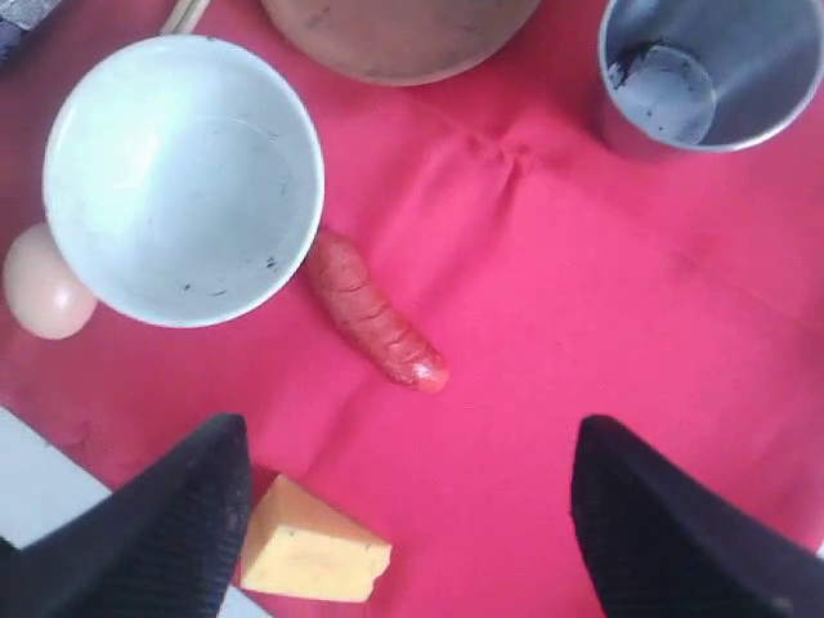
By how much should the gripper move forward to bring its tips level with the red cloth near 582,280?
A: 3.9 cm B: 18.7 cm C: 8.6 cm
B
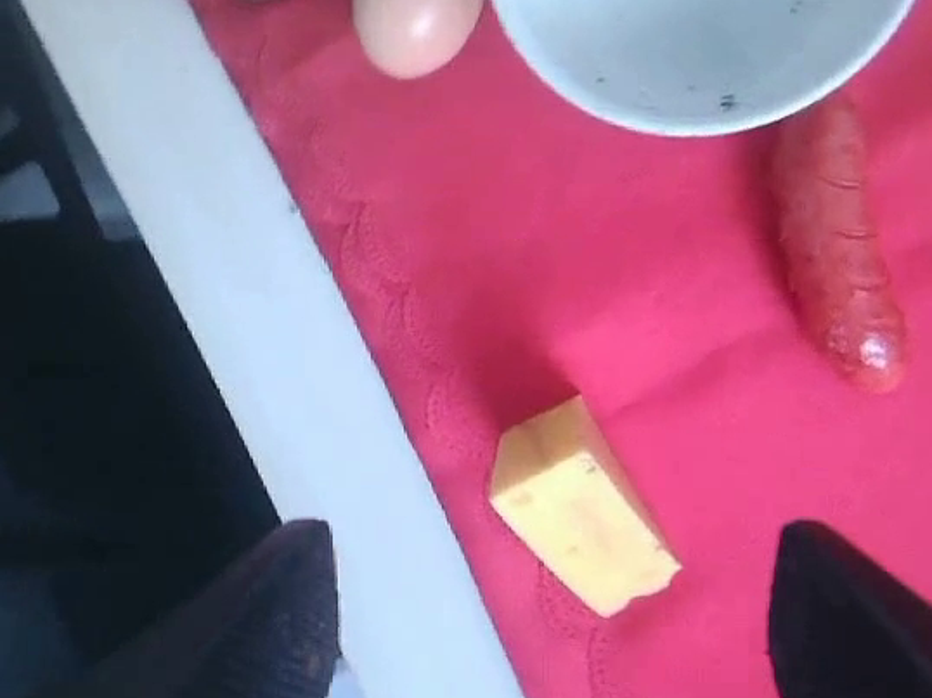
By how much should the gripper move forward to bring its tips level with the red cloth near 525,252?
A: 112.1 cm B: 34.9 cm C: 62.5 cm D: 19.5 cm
D
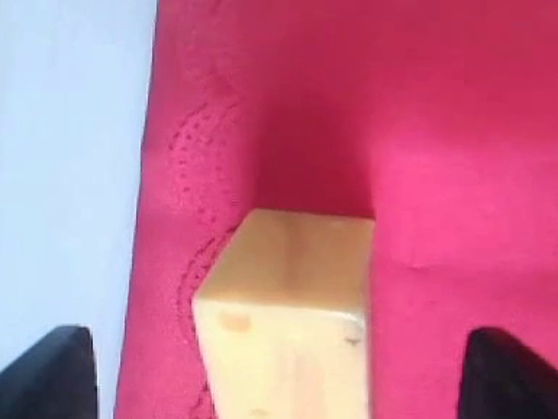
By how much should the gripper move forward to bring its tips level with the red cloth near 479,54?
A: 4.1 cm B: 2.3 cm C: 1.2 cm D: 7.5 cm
D
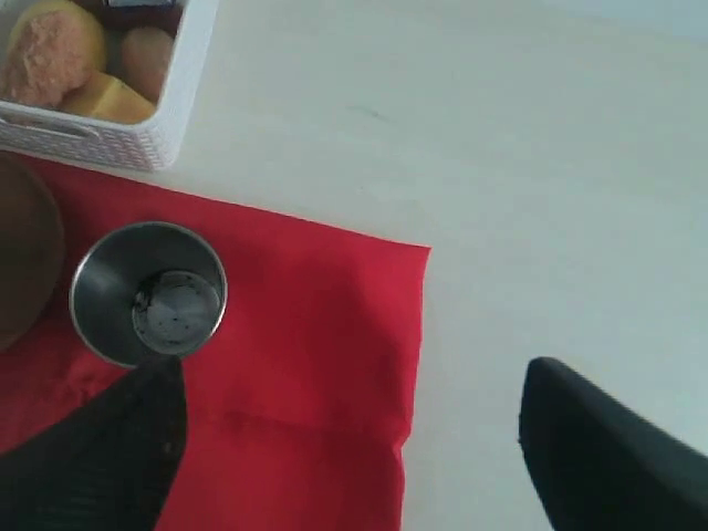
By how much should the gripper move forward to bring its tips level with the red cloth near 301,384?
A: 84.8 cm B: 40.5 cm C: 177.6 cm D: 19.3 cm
D
